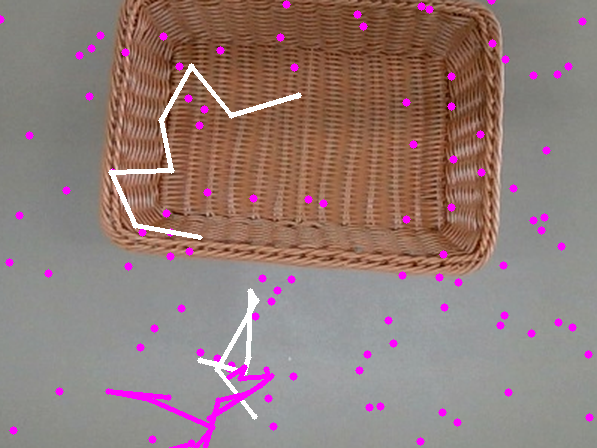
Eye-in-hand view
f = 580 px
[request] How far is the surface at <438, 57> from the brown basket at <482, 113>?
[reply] ~0.089 m
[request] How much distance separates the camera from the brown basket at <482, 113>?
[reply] ~0.499 m
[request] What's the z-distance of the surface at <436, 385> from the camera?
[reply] ~0.549 m
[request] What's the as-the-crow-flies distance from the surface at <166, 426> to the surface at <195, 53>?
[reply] ~0.357 m
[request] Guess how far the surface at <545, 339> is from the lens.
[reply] ~0.544 m
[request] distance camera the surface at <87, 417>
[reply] ~0.566 m
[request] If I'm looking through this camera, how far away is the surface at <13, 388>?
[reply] ~0.570 m
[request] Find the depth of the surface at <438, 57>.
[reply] ~0.554 m
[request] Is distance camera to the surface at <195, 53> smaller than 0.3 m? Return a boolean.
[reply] False
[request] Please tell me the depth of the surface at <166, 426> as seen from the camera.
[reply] ~0.562 m
